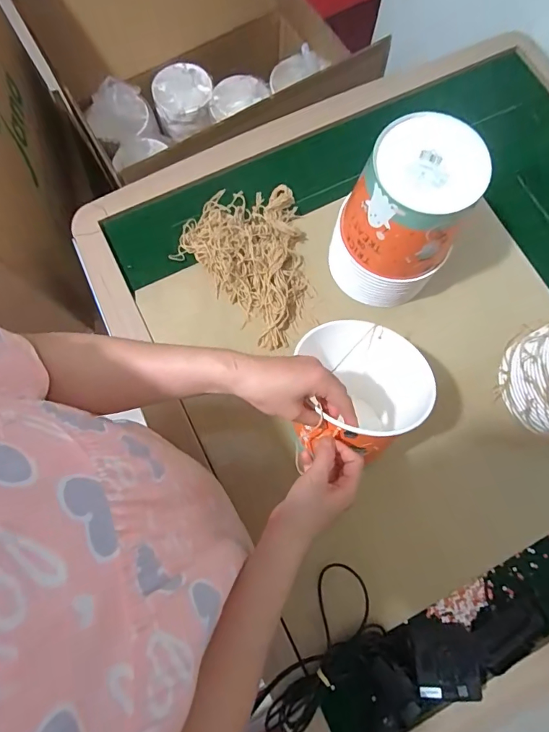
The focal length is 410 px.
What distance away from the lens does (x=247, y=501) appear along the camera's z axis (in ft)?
2.823

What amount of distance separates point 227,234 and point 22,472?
49.1 centimetres

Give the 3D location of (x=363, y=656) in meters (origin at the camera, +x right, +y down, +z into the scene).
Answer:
(0.113, 0.367, 0.522)

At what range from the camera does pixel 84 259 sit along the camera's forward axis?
27.91 inches

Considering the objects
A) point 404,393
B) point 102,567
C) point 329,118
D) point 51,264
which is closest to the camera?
point 102,567

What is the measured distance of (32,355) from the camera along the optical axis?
0.367 m

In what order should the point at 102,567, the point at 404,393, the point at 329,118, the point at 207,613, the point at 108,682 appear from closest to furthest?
the point at 108,682, the point at 102,567, the point at 207,613, the point at 404,393, the point at 329,118

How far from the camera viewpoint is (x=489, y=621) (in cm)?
54.5

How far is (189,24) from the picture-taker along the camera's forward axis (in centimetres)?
118.0

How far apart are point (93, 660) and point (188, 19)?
149.2cm

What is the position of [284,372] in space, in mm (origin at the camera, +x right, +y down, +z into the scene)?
(9, 7, 394)

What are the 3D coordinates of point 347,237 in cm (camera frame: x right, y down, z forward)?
(9.8, -17.2, 55.5)

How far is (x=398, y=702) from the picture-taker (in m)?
0.499

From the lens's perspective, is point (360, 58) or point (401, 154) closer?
point (401, 154)

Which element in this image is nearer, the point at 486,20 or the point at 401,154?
the point at 401,154

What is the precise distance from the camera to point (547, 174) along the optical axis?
738 millimetres

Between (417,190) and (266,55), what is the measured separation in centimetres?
109.0

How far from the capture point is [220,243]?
63.7 centimetres

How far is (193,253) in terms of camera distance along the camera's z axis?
66.7 centimetres

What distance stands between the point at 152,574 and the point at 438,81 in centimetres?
91.1

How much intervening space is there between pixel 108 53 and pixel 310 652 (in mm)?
1576

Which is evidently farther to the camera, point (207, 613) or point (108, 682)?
point (207, 613)

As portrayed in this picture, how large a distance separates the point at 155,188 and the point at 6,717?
2.299 ft
